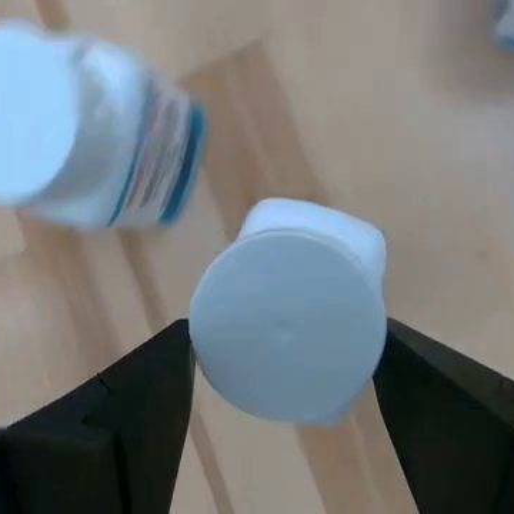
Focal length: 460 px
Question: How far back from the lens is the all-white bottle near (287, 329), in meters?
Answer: Roughly 0.089 meters

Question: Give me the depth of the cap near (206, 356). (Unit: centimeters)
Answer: Roughly 9.3 centimeters

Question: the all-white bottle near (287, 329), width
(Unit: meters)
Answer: Roughly 0.037 meters

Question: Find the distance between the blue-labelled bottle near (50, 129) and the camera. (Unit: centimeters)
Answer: Roughly 10.1 centimeters

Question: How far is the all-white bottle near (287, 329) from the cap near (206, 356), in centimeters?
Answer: Roughly 1.8 centimeters

